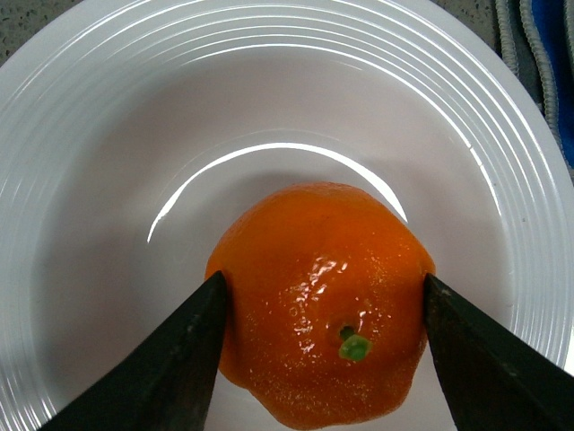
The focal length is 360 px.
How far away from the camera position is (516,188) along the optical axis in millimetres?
125

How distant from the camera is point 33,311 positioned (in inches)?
4.07

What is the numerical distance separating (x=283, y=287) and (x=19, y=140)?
3.38 inches

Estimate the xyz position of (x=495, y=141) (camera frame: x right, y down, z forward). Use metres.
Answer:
(0.073, -0.028, 0.124)

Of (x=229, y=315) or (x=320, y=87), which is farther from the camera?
(x=320, y=87)

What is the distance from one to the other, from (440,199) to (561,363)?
0.226 feet

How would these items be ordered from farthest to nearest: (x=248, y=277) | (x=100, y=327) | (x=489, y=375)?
(x=100, y=327), (x=248, y=277), (x=489, y=375)

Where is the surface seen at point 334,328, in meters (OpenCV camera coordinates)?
(0.012, 0.026, 0.087)

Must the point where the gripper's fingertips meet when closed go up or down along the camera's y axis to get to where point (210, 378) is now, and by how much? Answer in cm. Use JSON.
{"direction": "down", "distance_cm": 2.0}

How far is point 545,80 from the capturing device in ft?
0.53

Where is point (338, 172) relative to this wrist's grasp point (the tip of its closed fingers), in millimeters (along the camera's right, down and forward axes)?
(11, -38, 42)

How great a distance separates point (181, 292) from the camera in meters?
0.14

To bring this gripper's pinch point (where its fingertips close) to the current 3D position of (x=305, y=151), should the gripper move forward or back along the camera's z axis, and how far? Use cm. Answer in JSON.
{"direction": "forward", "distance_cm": 3.9}

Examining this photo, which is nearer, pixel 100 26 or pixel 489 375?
pixel 489 375

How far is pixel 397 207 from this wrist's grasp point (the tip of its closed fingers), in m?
0.06

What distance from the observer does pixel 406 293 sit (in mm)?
93

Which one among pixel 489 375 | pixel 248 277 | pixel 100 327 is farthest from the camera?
pixel 100 327

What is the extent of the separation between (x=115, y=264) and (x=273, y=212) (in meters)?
0.06

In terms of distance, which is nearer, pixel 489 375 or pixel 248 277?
pixel 489 375

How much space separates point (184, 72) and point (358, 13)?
6.0cm

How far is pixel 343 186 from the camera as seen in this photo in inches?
4.32

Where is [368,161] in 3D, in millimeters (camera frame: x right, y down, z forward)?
(33, -24, 143)

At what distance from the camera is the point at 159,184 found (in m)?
0.13

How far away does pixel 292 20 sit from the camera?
4.53 inches

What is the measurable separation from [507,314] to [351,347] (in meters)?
0.08

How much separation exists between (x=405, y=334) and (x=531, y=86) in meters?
0.14

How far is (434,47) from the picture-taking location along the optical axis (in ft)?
0.39
